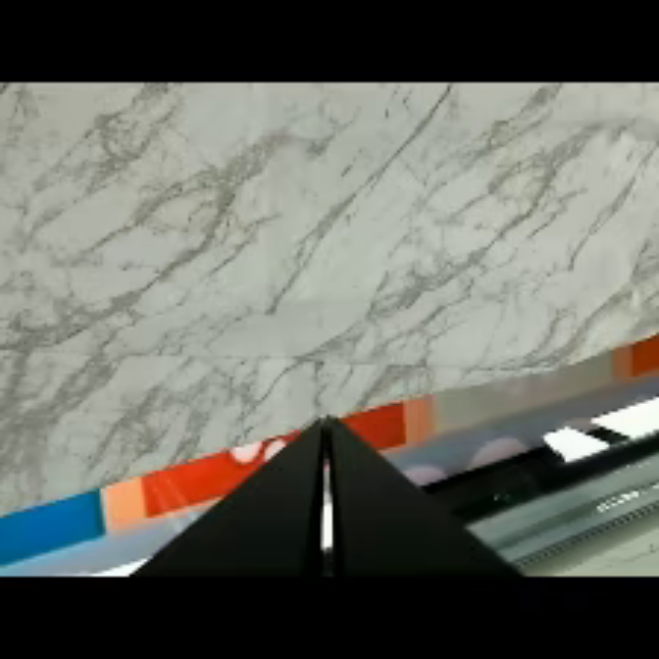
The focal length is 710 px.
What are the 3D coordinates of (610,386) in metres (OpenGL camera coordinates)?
(0.187, -0.028, -0.435)

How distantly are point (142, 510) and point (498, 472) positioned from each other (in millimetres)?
201

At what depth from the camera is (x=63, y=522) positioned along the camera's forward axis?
0.29m

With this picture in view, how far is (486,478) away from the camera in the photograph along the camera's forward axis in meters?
0.39

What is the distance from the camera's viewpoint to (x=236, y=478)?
319mm

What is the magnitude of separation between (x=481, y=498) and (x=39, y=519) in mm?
229

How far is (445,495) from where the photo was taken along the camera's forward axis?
1.239 ft

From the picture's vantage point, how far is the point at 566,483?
0.42 meters

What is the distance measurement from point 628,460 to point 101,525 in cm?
32.2

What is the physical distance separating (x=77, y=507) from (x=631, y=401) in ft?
1.11

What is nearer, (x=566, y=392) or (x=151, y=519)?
(x=151, y=519)

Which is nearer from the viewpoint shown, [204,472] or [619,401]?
[204,472]

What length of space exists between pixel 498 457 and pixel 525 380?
0.05 m

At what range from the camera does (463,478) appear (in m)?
0.39

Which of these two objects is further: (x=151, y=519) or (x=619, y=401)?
(x=619, y=401)

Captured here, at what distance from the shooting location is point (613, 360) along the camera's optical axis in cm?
43.2

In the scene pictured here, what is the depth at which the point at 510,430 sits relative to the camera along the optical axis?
0.40 metres

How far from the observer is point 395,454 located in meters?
0.36

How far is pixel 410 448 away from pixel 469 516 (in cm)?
5.5

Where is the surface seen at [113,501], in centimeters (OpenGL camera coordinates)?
(-8.1, -6.7, -29.5)

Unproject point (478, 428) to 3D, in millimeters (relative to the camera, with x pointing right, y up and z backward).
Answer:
(94, -48, -389)
